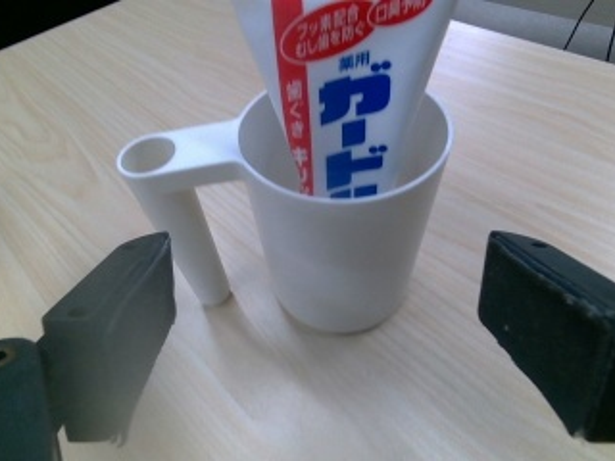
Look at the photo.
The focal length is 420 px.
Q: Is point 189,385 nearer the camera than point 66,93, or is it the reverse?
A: point 189,385
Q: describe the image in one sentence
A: A white cup with a hollow-ended handle holds a tube with Japanese writing on a light wooden surface, with dark gripper fingers on either side.
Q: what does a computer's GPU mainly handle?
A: Graphics and parallel computation
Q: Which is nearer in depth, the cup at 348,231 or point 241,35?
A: cup at 348,231
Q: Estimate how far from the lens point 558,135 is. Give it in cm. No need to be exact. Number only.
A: 28
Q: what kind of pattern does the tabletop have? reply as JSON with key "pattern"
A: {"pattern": "wood grain"}
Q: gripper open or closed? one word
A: Open
